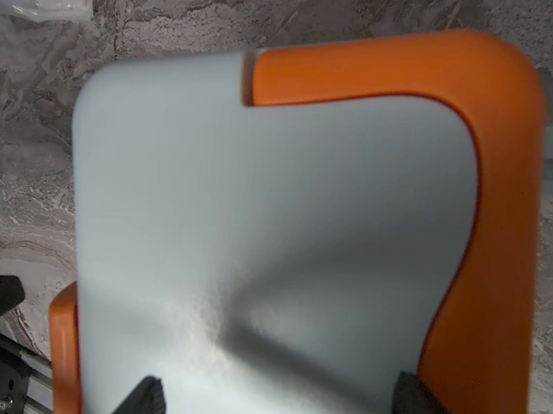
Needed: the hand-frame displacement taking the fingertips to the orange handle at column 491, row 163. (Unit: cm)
right by 5.0, up by 5.7 and forward by 1.8
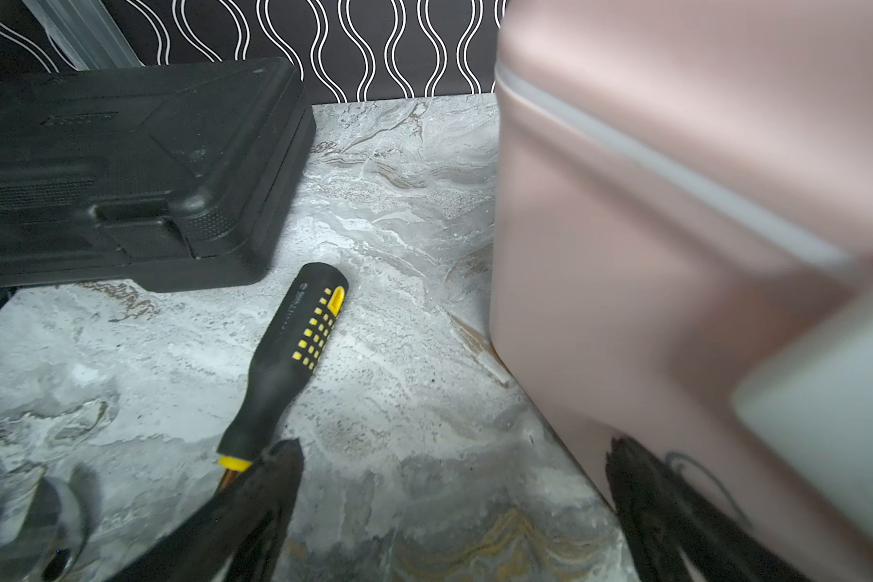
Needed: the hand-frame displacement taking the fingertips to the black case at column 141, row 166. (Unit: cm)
left by 17.0, up by 5.8 and forward by 11.8
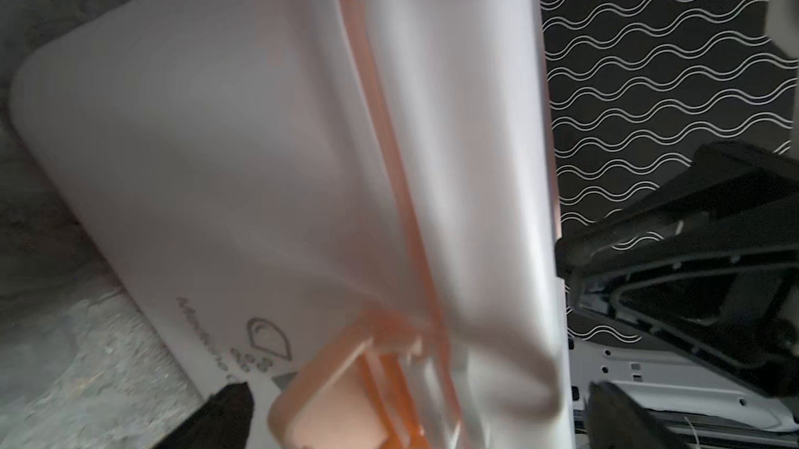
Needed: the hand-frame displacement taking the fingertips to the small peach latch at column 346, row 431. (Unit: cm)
left by 1.9, down by 0.2 and back by 0.6
